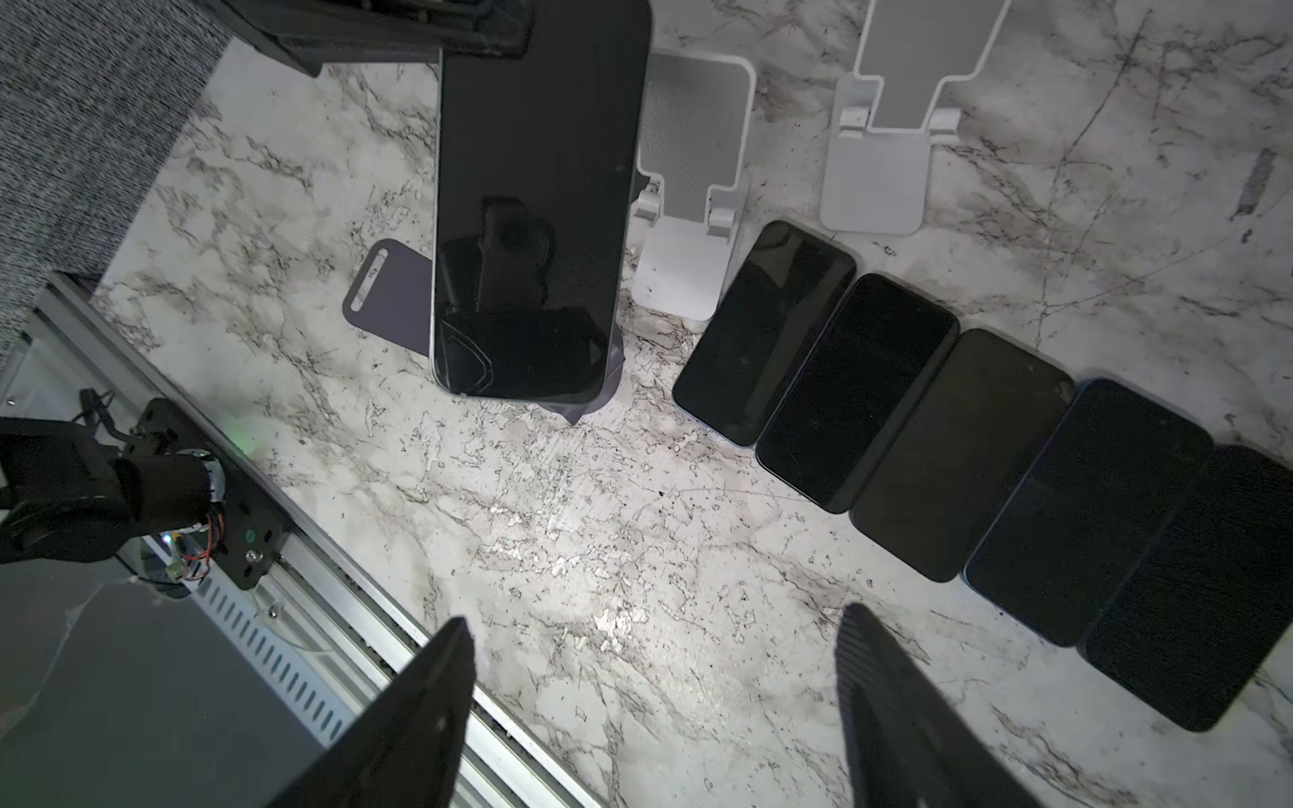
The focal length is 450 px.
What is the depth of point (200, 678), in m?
0.41
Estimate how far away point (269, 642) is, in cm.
39.5
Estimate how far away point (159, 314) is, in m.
0.46
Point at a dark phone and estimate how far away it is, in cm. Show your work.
Location: (1111, 475)
Edges: (1017, 618), (1157, 404)
Span in pixels = √((1157 - 1017)² + (618 - 404)²) = 256 px
Actual span ≈ 14.5 cm
Depth = focal length · actual span / span in pixels = 450 · 14.5 / 256 = 25.5 cm
